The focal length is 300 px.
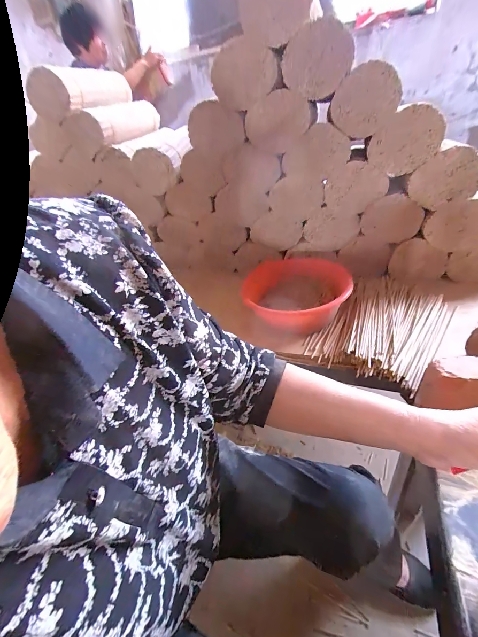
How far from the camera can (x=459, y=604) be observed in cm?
32.7

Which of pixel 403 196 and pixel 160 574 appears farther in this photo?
pixel 403 196

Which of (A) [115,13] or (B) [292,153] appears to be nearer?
(B) [292,153]

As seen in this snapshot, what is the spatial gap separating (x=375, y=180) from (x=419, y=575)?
88.3 cm

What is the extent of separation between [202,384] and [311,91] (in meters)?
0.651

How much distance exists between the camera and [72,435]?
0.582 feet

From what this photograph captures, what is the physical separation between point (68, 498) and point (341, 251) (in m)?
0.832

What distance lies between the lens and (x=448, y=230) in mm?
713

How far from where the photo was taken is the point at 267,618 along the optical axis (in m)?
0.656

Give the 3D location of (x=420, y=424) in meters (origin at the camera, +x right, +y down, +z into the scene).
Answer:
(0.187, 0.110, 0.309)

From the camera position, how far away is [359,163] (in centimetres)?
70.4

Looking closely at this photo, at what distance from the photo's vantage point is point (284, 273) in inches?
31.57

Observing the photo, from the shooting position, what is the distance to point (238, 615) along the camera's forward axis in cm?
66.4

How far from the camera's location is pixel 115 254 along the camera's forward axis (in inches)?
9.75

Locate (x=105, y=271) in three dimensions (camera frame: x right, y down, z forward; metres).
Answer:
(-0.107, -0.038, 0.241)

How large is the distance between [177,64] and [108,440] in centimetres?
266.9

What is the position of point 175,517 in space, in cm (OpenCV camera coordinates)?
(-6.5, 20.3, 30.6)

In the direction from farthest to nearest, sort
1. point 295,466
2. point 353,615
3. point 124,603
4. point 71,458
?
1. point 353,615
2. point 295,466
3. point 124,603
4. point 71,458

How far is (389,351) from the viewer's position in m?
0.587

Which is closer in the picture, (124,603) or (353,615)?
(124,603)

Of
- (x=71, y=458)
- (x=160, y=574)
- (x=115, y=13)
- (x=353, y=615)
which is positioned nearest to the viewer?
(x=71, y=458)

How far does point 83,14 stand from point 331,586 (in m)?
2.395

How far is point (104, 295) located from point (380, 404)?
310 mm
